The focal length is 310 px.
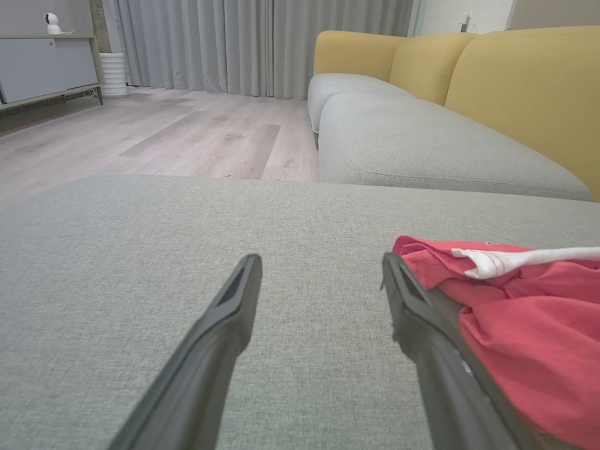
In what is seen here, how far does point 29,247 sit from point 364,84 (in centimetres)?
185.0

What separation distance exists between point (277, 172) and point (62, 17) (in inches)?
95.22

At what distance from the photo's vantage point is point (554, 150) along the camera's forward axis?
2.591 ft

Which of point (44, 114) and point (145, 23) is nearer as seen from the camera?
point (44, 114)

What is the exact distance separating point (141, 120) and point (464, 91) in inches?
78.83

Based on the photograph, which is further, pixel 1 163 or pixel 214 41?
pixel 214 41

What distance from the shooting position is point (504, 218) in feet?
1.10

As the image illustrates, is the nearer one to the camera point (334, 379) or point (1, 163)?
point (334, 379)

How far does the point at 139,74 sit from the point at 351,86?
9.212 feet

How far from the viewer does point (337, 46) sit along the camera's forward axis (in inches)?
102.05

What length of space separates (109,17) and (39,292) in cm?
371.9

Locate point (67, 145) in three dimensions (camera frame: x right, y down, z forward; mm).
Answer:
(-1205, -414, 1651)

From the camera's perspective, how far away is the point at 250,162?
1.59 metres

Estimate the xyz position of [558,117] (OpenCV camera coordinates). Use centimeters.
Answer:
(71.1, -29.9, 78.7)

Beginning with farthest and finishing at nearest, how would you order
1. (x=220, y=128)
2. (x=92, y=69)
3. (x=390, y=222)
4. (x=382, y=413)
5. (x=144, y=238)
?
(x=92, y=69) → (x=220, y=128) → (x=390, y=222) → (x=144, y=238) → (x=382, y=413)

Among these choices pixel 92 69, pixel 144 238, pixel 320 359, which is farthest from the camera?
pixel 92 69

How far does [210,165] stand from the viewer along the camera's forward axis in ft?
4.94

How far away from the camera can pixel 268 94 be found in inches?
137.68

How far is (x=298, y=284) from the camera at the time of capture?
228 millimetres

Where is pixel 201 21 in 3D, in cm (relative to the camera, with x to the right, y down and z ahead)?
(-98.2, -204.3, 316.9)

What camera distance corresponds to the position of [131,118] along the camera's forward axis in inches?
88.28

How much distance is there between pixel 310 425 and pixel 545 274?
0.521 ft

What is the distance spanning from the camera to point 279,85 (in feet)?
11.28
